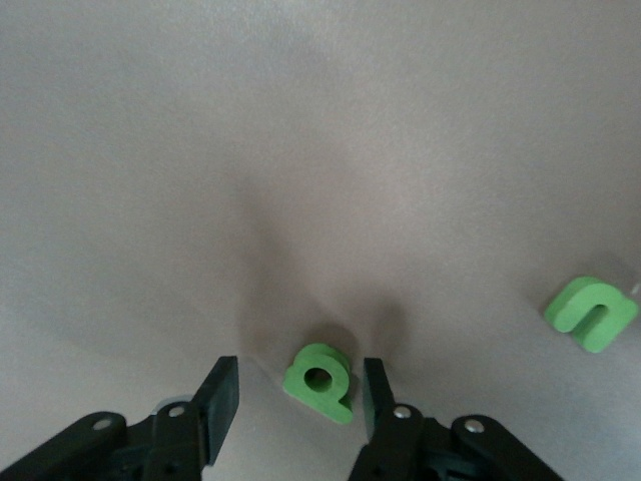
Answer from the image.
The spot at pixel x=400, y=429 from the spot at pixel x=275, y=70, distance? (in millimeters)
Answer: ~120 millimeters
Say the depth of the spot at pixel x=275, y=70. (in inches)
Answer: ~5.2 inches
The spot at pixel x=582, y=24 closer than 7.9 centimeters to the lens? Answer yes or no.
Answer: No
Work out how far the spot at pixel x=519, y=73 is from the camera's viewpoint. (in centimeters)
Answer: ~13.0 centimeters
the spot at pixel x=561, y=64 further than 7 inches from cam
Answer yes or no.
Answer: No
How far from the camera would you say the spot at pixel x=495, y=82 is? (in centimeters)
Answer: ~13.1 centimeters
